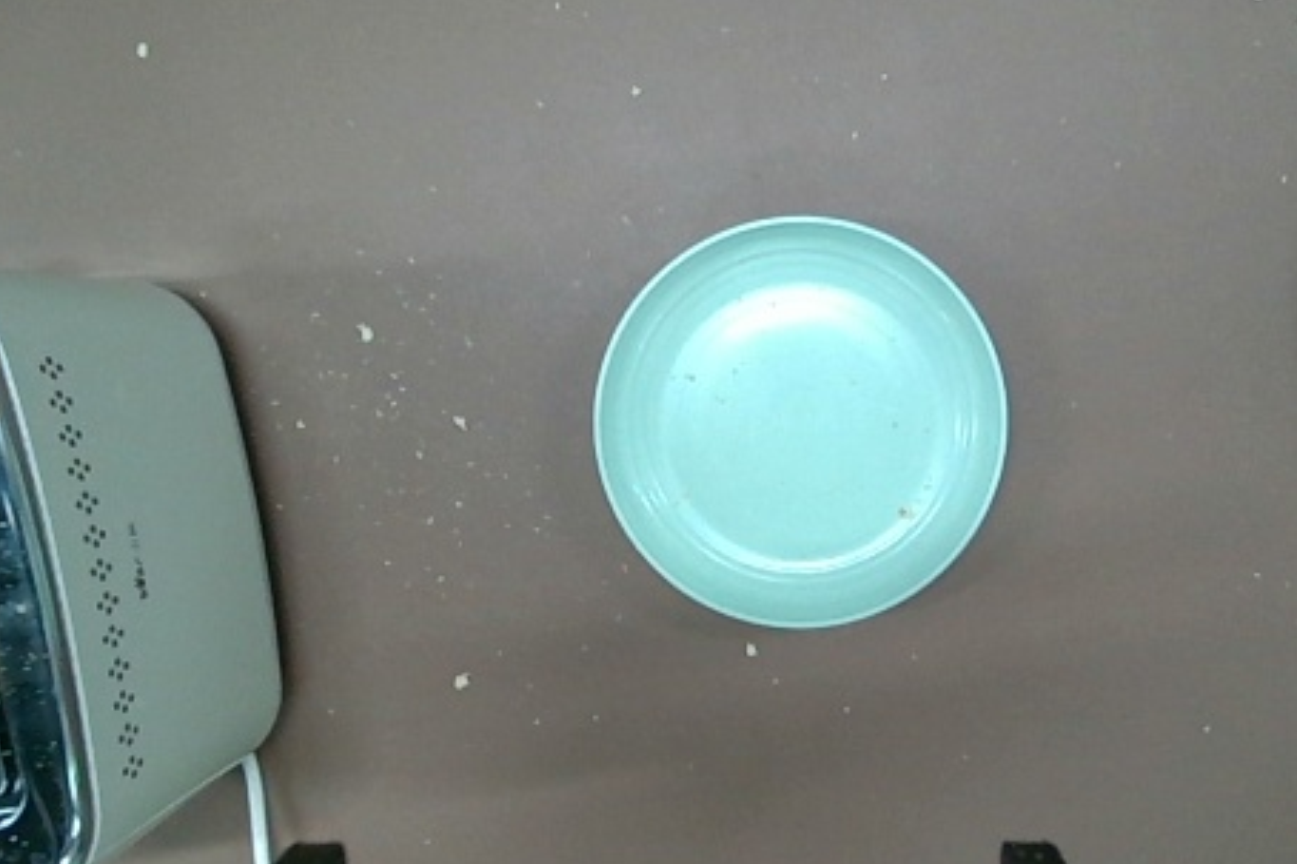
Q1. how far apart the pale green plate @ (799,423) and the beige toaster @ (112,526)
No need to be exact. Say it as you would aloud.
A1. thirty centimetres

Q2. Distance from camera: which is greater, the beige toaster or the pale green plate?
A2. the pale green plate

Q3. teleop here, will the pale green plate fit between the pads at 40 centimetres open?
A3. yep

